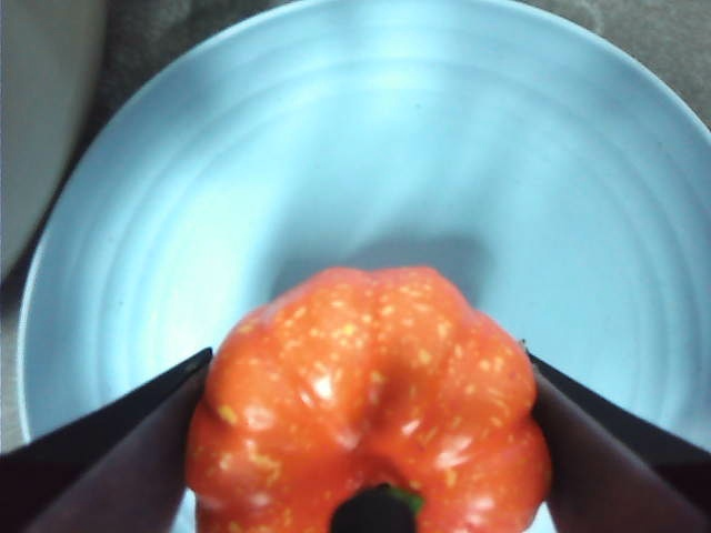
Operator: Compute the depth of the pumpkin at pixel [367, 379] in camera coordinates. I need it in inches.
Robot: 3.6
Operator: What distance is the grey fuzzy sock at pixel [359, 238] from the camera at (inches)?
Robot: not in frame
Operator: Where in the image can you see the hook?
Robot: no hook visible
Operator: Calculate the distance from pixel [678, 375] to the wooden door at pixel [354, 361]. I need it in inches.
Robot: no wooden door in this image
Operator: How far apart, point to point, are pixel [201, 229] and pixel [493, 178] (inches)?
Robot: 3.5
